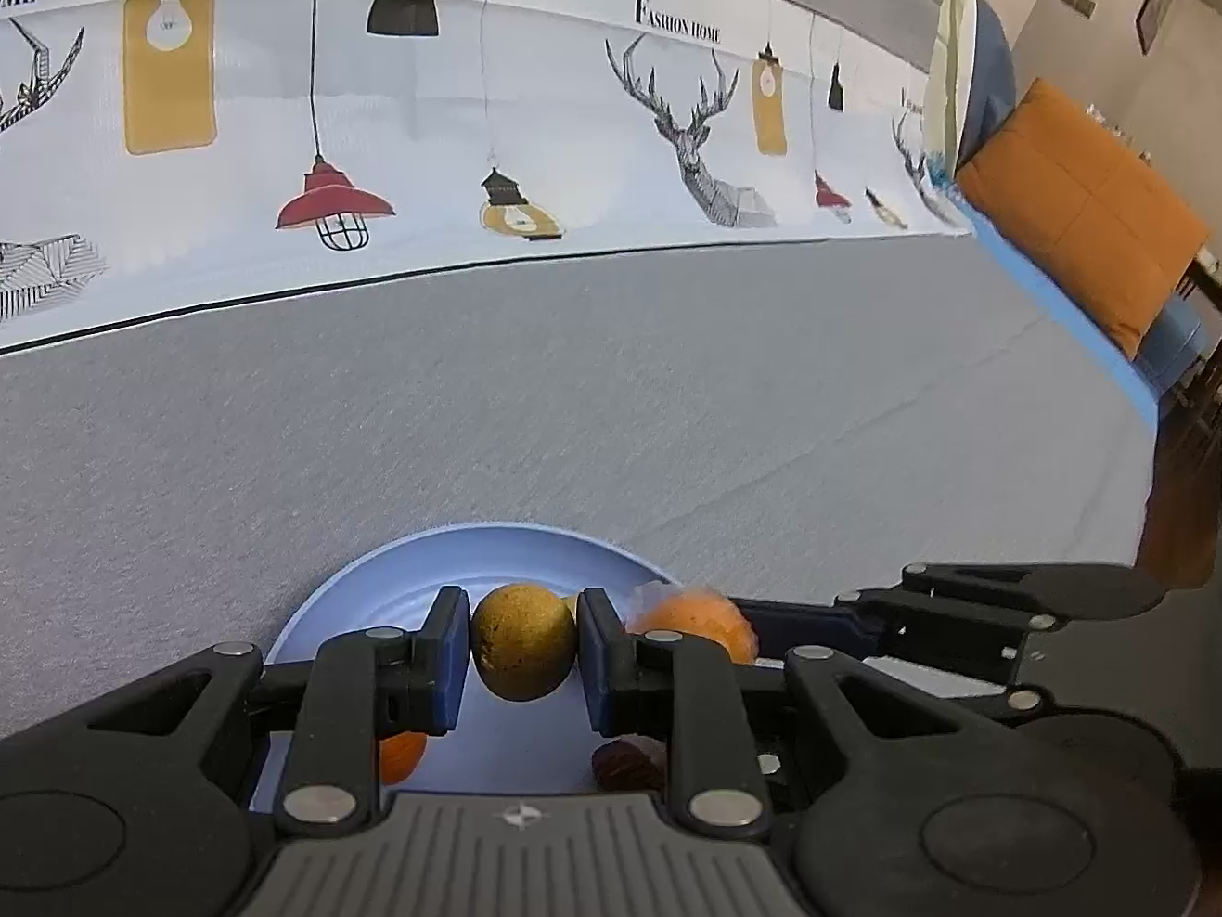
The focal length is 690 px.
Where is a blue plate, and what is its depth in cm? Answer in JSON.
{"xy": [539, 743], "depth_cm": 23.6}
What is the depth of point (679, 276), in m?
0.510
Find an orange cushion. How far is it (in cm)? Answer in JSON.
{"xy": [1060, 187], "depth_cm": 102.5}
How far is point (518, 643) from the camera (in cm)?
13.6
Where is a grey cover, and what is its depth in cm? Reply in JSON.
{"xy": [29, 530], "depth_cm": 22.4}
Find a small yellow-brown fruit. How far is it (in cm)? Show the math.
Location: (524, 635)
Opposite edges: (523, 584), (523, 701)
Span in pixels = 701 - 584 = 117 px
Actual span ≈ 2.5 cm
Depth = focal length × actual span / span in pixels = 690 × 2.5 / 117 = 14.7 cm
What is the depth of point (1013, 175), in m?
1.096
